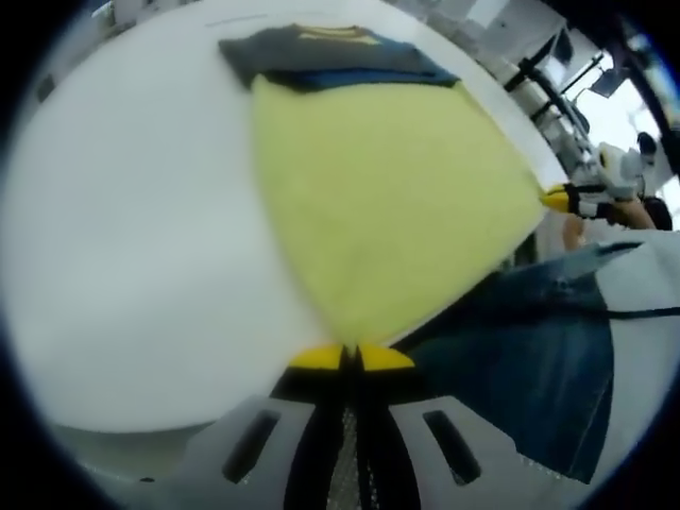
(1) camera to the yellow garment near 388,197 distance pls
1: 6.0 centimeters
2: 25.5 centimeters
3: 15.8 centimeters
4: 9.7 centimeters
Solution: 3
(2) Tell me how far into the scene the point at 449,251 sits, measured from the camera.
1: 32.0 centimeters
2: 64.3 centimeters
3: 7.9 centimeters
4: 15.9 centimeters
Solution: 4
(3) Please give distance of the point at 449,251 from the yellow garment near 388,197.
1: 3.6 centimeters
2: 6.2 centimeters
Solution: 2
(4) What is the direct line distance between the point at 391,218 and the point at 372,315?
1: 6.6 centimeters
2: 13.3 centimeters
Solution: 1
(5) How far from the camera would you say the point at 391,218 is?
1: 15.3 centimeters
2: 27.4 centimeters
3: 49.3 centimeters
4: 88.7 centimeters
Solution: 1
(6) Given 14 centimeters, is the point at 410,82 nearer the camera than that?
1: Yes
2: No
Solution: 2
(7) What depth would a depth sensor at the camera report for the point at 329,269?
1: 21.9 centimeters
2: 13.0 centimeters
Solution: 2
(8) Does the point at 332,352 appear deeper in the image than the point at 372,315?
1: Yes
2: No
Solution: 2
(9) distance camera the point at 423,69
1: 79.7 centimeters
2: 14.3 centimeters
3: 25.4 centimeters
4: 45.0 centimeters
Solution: 3
